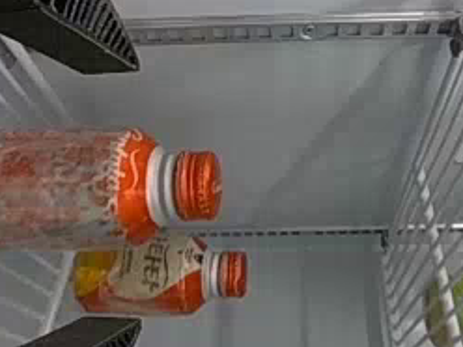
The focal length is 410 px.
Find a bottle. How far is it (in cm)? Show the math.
Pixel: (157, 278)
Edge pixels: (75, 275), (245, 275)
Apparent span = 245 - 75 = 170 px
Real span ≈ 12.7 cm
Depth = focal length * real span / apparent span = 410 * 12.7 / 170 = 30.6 cm
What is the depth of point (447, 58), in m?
0.273
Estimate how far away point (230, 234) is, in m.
0.486
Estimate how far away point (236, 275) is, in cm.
31.5
